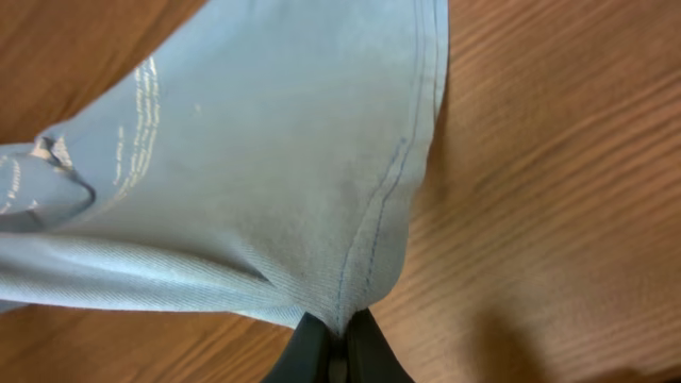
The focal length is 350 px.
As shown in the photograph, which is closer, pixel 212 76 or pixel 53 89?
pixel 212 76

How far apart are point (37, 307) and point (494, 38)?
564mm

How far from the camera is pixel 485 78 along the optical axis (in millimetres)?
259

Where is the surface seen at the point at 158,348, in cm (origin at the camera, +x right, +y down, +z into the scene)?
(-19.8, 17.5, 37.7)

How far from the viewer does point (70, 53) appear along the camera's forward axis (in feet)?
1.14

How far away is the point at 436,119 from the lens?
27.1 cm

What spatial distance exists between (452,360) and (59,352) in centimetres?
45.7

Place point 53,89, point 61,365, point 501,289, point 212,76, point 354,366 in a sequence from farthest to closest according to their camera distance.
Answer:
1. point 61,365
2. point 53,89
3. point 212,76
4. point 501,289
5. point 354,366

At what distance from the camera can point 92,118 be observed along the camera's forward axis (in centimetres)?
34.1

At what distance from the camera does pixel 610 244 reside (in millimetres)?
254

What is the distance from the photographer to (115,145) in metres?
0.33

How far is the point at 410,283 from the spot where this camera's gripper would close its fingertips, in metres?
0.22

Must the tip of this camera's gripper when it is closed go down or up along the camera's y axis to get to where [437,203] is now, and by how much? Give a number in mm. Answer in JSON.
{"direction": "up", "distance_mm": 24}

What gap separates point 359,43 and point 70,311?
0.44 meters

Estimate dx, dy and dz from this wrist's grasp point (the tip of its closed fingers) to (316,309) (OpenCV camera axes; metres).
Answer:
(-0.005, -0.006, -0.013)

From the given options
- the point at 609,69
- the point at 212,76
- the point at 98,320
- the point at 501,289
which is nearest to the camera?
the point at 609,69

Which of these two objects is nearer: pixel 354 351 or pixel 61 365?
pixel 354 351

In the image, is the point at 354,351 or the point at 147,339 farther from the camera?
the point at 147,339

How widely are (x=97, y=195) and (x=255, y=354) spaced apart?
0.22 meters

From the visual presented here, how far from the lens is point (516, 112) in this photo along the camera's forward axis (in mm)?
257

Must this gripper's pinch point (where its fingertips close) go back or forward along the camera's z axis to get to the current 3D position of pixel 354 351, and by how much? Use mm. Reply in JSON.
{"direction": "back", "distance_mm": 31}

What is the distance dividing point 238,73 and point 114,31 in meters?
0.15

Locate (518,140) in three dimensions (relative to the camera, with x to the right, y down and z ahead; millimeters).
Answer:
(137, -37, 260)

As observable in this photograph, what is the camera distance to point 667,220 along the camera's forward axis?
0.24m

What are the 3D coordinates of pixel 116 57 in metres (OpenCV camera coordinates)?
(-0.217, -0.130, 0.335)

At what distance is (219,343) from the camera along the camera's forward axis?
1.165ft

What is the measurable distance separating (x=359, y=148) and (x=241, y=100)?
0.374ft
